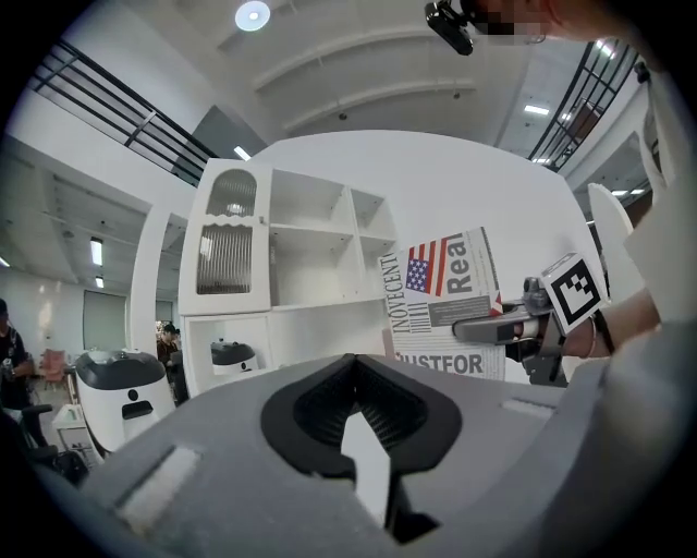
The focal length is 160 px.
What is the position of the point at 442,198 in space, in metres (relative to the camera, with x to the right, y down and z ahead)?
(0.519, -0.439, 0.799)

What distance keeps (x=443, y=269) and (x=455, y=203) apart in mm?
797

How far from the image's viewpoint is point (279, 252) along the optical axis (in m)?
0.82

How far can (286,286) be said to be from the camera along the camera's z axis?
80.6cm

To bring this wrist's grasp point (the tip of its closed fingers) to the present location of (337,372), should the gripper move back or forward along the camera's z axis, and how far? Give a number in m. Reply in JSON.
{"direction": "back", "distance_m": 0.026}

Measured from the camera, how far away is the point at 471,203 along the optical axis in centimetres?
71.9

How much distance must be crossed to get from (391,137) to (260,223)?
4.450 feet

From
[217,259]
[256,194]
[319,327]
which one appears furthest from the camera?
[319,327]

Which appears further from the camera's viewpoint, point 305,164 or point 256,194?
point 305,164

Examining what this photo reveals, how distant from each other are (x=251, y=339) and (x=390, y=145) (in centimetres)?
204.7

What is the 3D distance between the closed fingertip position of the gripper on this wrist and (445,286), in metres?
0.18

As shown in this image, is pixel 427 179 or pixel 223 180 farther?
pixel 427 179

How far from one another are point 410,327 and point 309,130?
4191 millimetres

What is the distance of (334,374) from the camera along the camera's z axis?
8.1cm

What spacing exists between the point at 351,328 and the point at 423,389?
103.0 centimetres

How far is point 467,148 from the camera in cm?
77.7

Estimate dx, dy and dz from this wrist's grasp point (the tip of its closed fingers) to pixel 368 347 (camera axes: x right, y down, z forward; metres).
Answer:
(0.110, 0.387, 0.874)

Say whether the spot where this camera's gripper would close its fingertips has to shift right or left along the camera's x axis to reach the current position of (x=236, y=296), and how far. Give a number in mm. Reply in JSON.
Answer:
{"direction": "left", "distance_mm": 369}

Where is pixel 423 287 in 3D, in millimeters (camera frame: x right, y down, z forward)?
(113, 15, 240)

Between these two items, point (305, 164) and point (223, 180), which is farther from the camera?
point (305, 164)

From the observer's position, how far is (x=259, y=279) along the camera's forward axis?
1.683 feet

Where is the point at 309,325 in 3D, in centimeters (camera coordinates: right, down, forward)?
(-29.0, 34.8, 114.5)

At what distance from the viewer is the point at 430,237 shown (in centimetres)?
80.0

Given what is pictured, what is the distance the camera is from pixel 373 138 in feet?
4.06

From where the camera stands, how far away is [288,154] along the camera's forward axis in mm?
1659

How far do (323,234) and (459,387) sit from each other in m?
0.74

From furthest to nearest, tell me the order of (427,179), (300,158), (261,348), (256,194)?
1. (300,158)
2. (261,348)
3. (427,179)
4. (256,194)
